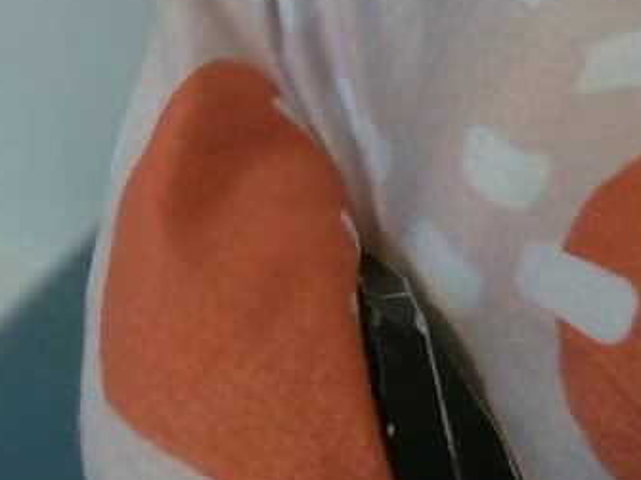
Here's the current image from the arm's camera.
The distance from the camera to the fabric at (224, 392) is 7.1 centimetres.
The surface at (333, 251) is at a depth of 8.6 centimetres.
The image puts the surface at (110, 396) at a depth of 7.6 centimetres.
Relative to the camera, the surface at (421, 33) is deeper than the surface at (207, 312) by 2.2 centimetres.
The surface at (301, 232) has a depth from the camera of 8.8 centimetres.
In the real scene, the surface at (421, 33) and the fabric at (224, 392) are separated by 5.3 centimetres, point to point.
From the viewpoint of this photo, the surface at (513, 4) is 9.0 centimetres away.
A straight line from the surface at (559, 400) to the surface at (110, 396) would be 4.3 centimetres long.
